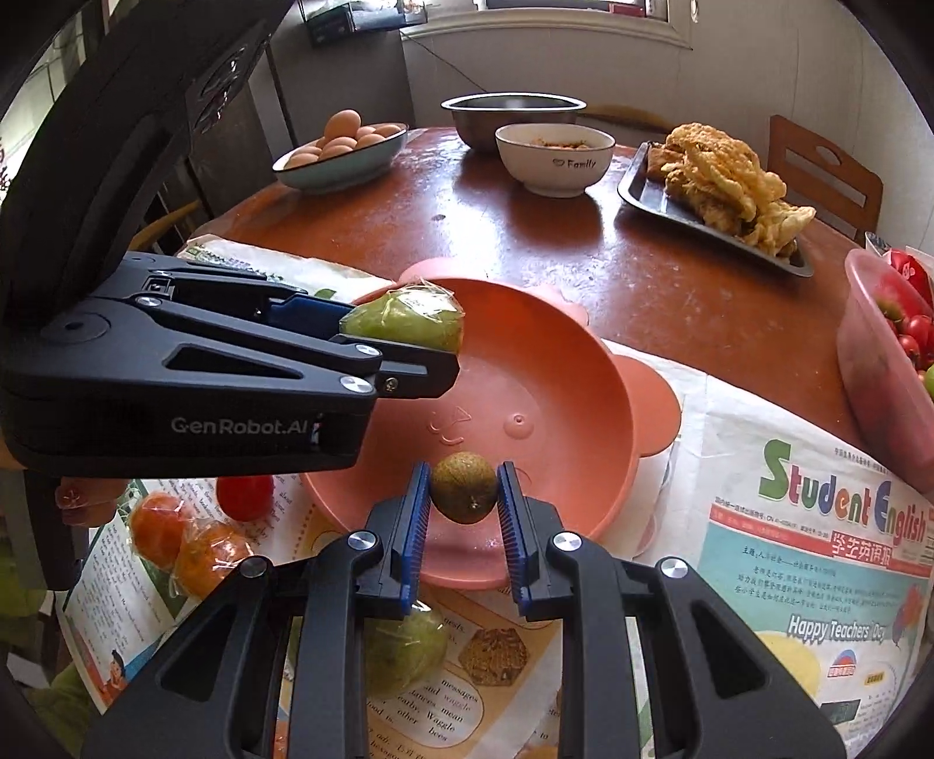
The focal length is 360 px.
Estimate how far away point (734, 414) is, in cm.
14.1
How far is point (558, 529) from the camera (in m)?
0.082
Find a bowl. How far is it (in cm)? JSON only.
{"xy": [561, 362], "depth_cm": 15.9}
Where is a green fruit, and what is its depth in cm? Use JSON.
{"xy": [409, 321], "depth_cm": 13.0}
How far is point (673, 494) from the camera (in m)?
0.127
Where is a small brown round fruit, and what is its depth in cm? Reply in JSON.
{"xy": [464, 488], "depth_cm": 11.0}
